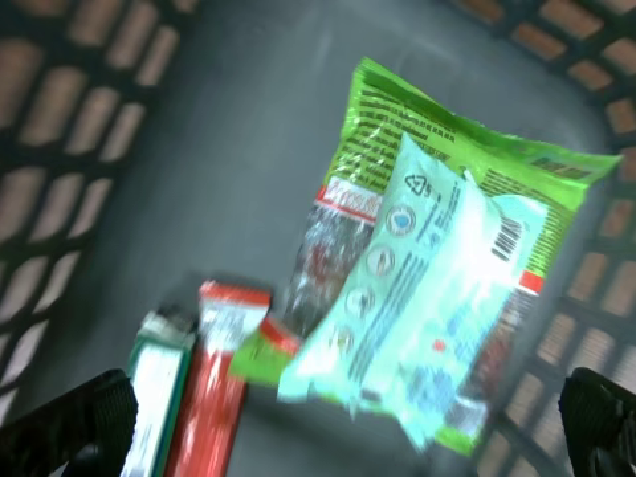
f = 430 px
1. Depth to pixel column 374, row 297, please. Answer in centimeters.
Close to 18.8 cm.
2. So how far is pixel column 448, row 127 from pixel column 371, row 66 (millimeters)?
Around 50 mm.
